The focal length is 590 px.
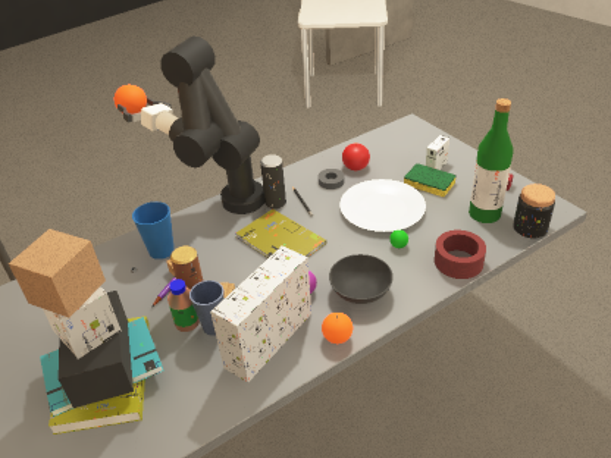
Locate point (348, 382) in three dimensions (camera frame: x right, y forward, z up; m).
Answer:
(0.132, 1.828, -0.469)

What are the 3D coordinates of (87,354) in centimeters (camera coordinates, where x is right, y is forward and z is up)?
(-37.0, 101.6, -21.3)

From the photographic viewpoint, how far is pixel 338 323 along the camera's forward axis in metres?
1.13

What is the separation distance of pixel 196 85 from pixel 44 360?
641 mm

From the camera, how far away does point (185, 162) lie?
1.36 m

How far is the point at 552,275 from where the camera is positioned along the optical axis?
2.12m

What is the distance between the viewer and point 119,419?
3.441 feet

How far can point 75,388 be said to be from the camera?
100.5 cm

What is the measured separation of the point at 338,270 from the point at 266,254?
18.2cm

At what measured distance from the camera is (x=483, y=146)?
130.5 cm

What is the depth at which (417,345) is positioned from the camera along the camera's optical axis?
1.92 meters

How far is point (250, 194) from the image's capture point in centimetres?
148.6

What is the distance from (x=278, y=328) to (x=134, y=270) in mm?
411

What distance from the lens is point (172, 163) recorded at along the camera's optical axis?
2822 millimetres

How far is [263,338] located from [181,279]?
20.8 centimetres

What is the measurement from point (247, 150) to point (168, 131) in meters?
0.19

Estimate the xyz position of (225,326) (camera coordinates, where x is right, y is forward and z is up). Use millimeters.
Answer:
(-138, 1029, -168)

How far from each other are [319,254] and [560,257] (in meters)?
1.23
